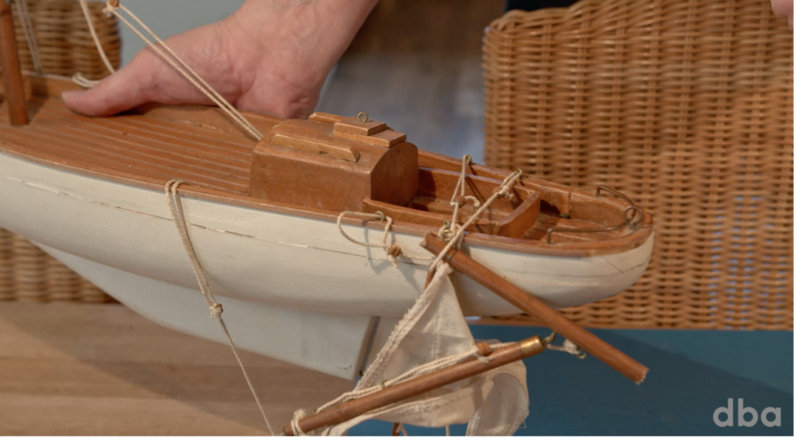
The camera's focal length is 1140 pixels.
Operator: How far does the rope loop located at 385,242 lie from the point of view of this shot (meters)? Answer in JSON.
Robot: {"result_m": 0.732}
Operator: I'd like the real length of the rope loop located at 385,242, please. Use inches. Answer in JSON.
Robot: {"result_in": 2.6}
